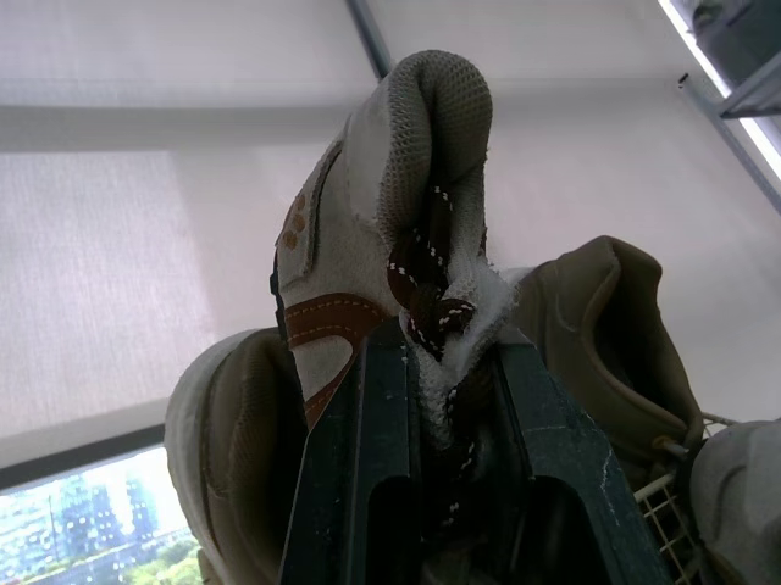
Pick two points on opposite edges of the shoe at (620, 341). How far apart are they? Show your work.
Physical size ≈ 9.3 cm
Opposite edges: (560, 258), (695, 442)
Size in pixels = sqrt((695 - 560)^2 + (442 - 258)^2) = 228 px
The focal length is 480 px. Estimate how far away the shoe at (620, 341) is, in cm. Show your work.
Distance from the camera = focal length * physical size / size in pixels = 480 * 9.3 / 228 = 19.6 cm
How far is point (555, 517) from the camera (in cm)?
6.1
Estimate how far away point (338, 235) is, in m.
0.107
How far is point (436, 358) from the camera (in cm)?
7.6
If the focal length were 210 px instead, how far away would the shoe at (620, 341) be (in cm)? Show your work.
Distance from the camera = focal length * physical size / size in pixels = 210 * 9.3 / 228 = 8.6 cm
